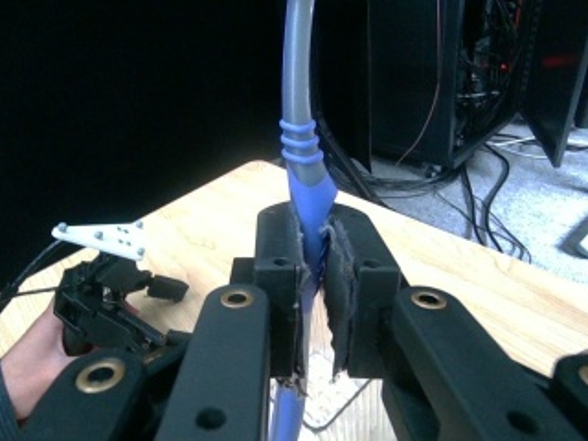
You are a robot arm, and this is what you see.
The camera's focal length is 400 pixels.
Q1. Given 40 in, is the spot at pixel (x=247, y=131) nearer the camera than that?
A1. No

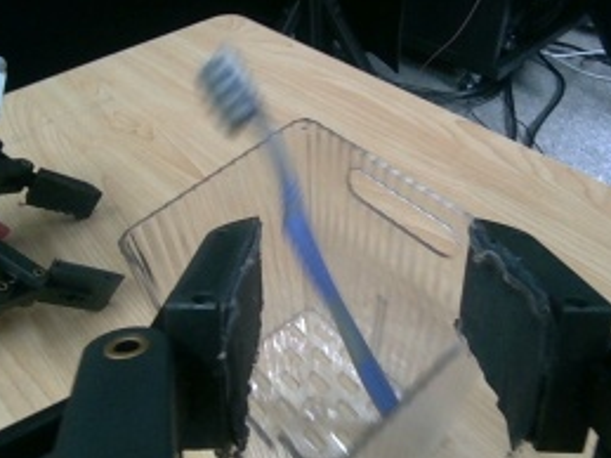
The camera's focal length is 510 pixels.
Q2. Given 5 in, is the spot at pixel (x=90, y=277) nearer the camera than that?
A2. No

